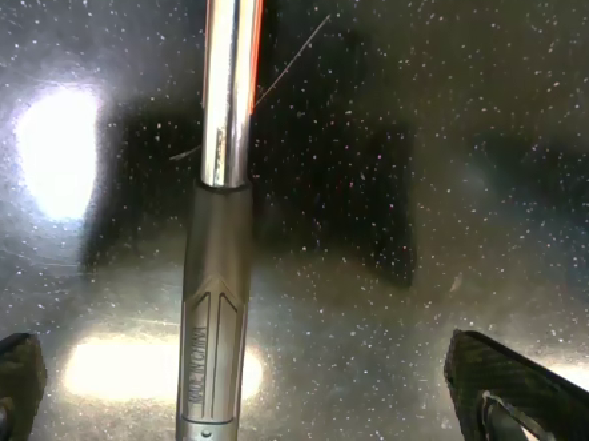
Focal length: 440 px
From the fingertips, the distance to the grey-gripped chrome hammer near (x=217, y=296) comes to 1.2cm.
